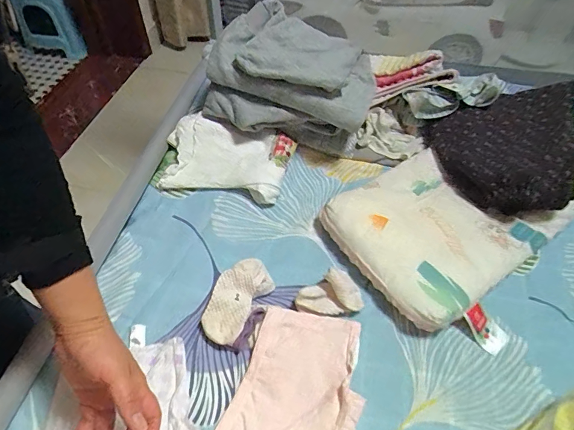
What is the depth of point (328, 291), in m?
0.556
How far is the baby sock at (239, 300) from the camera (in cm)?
56.0
